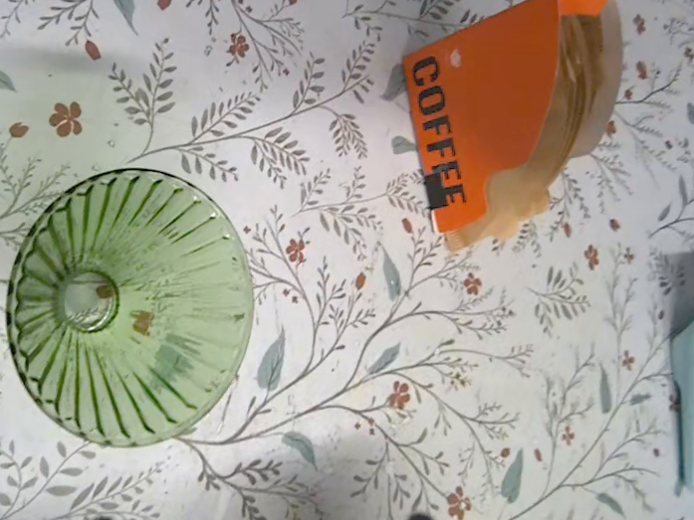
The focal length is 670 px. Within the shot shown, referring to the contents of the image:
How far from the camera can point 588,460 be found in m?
0.521

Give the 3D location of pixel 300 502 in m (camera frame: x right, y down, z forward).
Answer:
(-0.028, 0.119, 0.377)

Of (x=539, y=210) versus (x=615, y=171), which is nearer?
(x=539, y=210)

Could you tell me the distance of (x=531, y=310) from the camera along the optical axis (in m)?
0.498

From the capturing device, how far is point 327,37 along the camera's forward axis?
15.94 inches

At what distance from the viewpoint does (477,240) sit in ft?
1.483

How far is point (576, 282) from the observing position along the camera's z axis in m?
0.529

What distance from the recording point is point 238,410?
14.05 inches

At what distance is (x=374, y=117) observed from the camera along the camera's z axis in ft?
1.392

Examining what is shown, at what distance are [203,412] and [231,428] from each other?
9.8 centimetres

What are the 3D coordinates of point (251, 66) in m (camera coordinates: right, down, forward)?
(-0.056, -0.105, 0.372)

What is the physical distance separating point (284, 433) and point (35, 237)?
190 mm

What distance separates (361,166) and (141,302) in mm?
160

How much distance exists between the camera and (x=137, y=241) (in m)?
0.282

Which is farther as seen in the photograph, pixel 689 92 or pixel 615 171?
pixel 689 92

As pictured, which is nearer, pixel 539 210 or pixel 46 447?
pixel 46 447

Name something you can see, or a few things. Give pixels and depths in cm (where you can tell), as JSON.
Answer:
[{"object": "orange COFFEE-lettered filter holder", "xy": [492, 105], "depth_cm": 39.2}, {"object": "ribbed green glass cone", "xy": [126, 304]}]

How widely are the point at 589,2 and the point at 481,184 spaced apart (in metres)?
0.110
